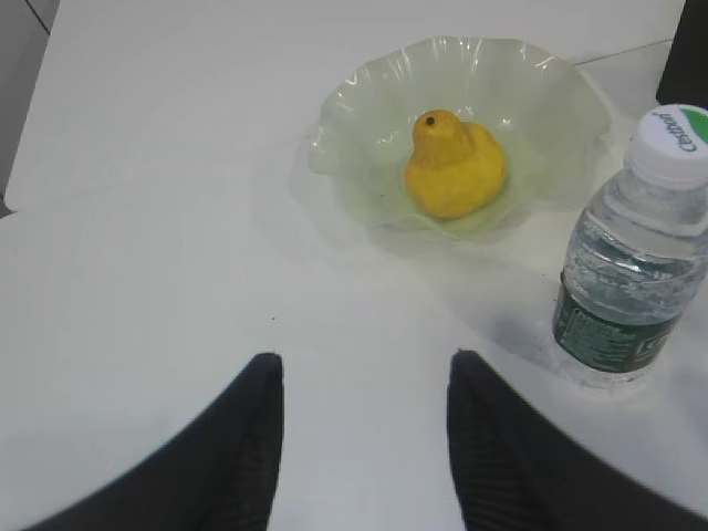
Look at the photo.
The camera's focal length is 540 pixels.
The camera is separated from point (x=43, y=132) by 0.59 m.
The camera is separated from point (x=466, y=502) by 0.10 m.
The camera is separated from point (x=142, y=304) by 0.43 m.
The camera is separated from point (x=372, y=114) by 0.47 m.
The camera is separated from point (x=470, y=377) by 0.10 m.
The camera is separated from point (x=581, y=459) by 0.08 m.
